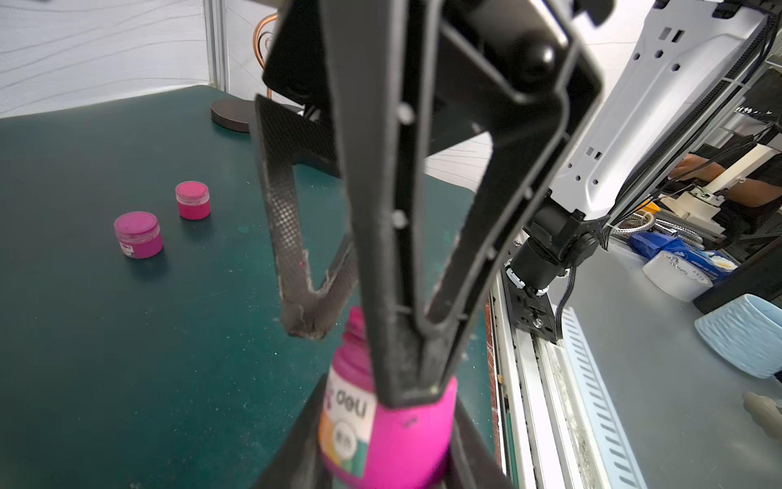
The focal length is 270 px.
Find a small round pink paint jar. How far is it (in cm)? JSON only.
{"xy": [191, 190], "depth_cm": 32.8}
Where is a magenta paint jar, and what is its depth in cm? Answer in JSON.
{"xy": [408, 432], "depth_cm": 6.0}
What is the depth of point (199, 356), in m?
0.232
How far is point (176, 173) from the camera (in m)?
0.394
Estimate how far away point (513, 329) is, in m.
0.369
